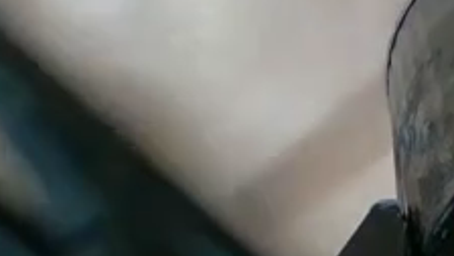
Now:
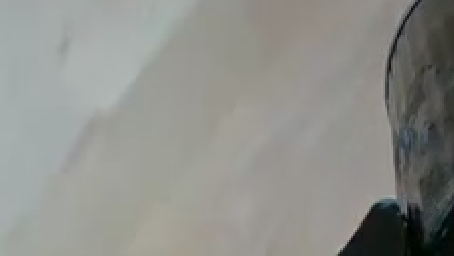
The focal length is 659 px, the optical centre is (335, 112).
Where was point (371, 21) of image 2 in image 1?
out of view
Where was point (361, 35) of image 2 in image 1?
out of view
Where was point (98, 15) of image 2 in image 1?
out of view
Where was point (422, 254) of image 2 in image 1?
on the gripper
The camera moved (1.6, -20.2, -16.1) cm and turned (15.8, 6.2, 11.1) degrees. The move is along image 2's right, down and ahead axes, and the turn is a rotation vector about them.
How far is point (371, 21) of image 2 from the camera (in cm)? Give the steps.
Match in image 1: out of view, so can't triangulate
Estimated depth ≈ 34.0 cm
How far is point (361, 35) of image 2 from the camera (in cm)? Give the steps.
Match in image 1: out of view, so can't triangulate
Estimated depth ≈ 34.0 cm
